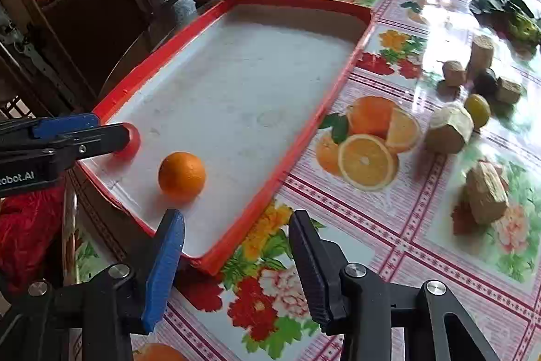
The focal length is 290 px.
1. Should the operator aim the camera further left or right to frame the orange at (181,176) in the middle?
Left.
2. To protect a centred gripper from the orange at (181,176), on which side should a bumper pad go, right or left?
Left.
